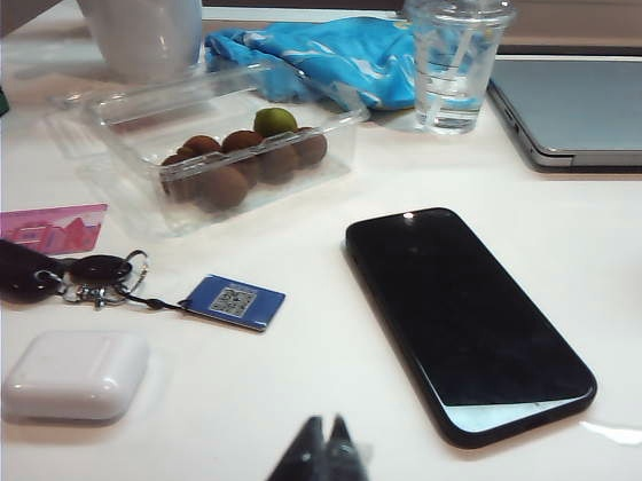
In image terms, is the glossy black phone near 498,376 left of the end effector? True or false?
False.
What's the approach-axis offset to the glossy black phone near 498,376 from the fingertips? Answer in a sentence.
Projected onto the approach axis, the distance from the fingertips to the glossy black phone near 498,376 comes to 121 mm.
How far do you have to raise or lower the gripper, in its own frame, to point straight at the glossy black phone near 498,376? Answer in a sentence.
The up/down move of the end effector in its own frame that lines it up with the glossy black phone near 498,376 is 104 mm down.
